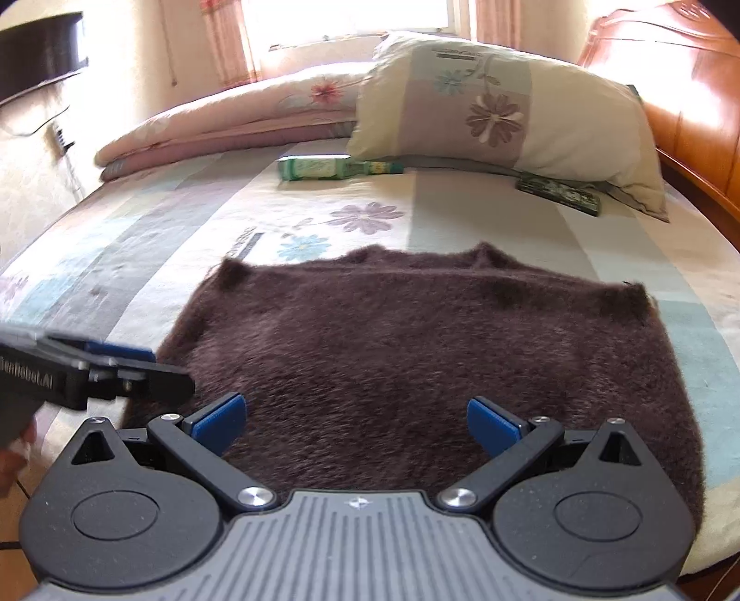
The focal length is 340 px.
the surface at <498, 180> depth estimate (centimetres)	55.5
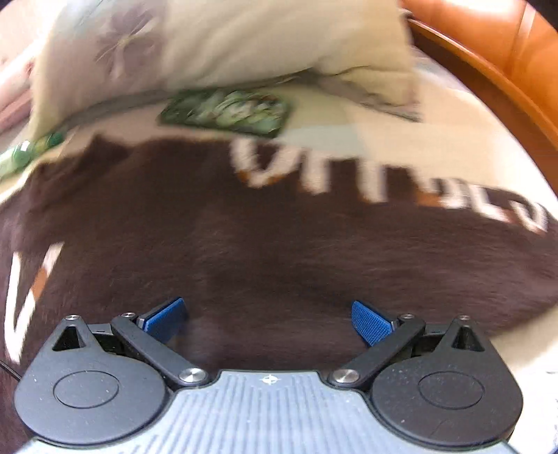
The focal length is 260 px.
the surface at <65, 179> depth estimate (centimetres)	20.7
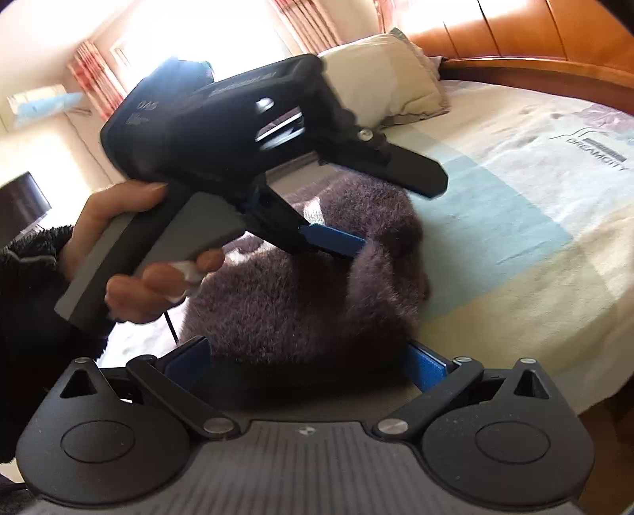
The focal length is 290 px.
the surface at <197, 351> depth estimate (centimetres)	11.8
